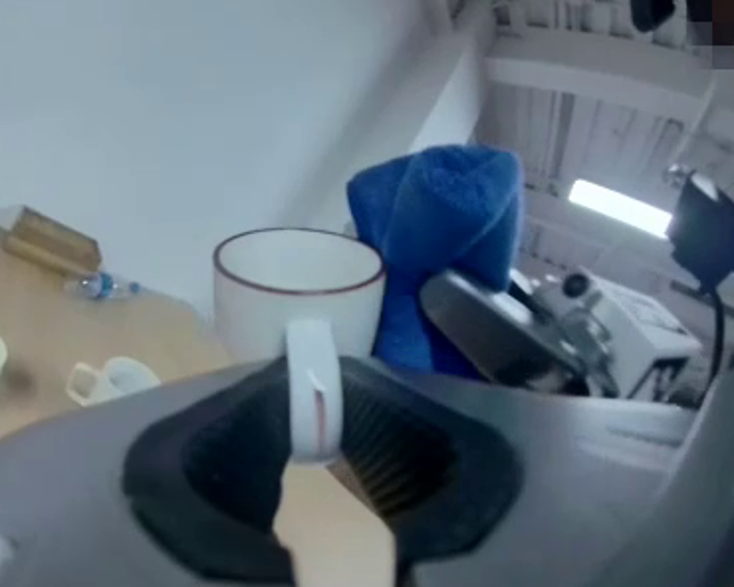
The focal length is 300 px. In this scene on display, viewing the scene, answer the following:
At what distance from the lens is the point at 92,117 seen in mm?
455

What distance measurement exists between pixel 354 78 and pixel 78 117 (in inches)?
41.09

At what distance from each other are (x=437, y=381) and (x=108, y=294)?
839 mm

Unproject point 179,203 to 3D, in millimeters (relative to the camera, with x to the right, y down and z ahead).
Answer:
(-582, -263, 782)

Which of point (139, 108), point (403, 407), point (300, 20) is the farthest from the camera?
point (300, 20)

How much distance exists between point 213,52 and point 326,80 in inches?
18.99

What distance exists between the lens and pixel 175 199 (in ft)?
2.513

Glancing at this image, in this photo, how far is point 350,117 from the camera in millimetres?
1155

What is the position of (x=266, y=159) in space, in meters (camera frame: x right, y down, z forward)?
(-0.352, -0.476, 0.954)

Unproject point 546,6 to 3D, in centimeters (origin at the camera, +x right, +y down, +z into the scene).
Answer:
(109.9, -143.6, 109.1)

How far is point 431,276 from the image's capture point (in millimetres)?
135

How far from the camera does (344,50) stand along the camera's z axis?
3.044 feet

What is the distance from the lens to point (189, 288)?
983 mm

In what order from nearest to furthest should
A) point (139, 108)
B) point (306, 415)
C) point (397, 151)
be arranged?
1. point (306, 415)
2. point (139, 108)
3. point (397, 151)

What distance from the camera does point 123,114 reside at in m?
0.512

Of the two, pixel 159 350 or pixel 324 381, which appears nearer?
pixel 324 381

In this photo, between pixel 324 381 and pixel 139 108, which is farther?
pixel 139 108

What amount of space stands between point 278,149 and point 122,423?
1095 mm

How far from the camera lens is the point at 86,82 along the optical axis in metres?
0.393

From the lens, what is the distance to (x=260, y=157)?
0.928 m

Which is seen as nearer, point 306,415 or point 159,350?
point 306,415

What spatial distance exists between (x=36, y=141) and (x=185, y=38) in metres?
0.491

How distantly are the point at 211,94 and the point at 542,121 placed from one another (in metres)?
2.409
